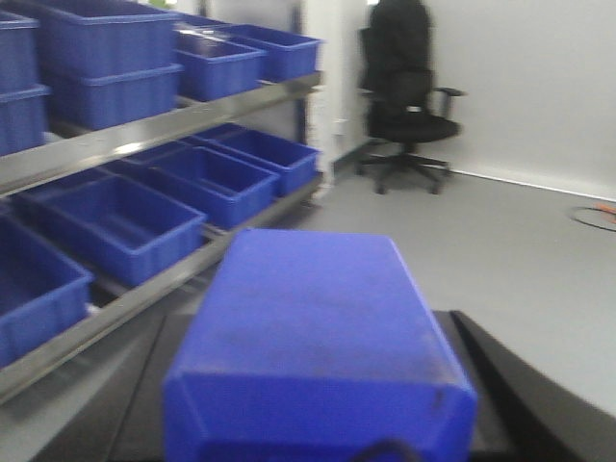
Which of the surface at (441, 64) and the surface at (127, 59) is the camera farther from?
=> The surface at (441, 64), it's more distant.
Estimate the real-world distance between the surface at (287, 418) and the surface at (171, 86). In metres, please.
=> ~1.59 m
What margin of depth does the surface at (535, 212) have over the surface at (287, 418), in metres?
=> Depth difference is 2.48 m.
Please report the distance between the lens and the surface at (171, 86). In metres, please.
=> Somewhere near 1.54 m.
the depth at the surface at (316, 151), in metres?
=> It's about 2.37 m away.
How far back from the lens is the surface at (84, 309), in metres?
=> It's roughly 1.44 m from the lens.
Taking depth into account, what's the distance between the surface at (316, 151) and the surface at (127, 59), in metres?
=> The distance is about 1.15 m.
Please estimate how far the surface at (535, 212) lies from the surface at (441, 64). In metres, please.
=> Around 1.15 m.
